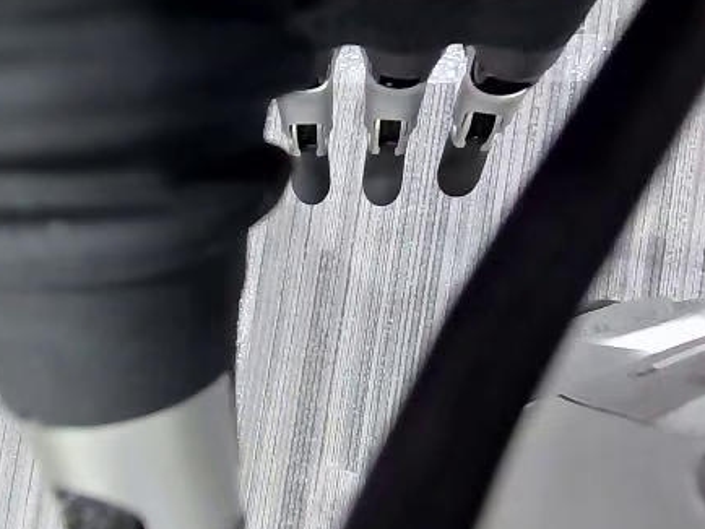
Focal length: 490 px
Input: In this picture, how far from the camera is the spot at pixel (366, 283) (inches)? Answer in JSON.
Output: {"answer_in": 23.0}
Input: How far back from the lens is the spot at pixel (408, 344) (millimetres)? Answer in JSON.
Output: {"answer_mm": 573}
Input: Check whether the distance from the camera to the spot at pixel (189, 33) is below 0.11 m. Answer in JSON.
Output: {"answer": true}
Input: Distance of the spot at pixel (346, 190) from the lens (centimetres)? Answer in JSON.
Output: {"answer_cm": 59.3}
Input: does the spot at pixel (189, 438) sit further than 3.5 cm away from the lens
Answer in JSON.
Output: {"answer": true}
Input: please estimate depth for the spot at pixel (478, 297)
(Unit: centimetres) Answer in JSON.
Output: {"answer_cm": 7.2}
